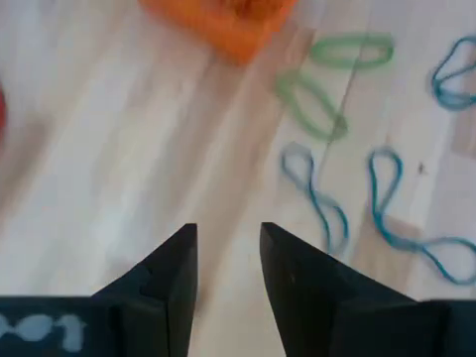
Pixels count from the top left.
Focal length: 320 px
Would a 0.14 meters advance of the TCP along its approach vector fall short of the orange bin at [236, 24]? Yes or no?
Yes.
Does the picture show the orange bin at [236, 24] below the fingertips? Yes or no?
No.
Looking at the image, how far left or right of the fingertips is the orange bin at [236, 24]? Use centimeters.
Right: 1.5 centimeters.
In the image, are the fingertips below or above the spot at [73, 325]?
Above.
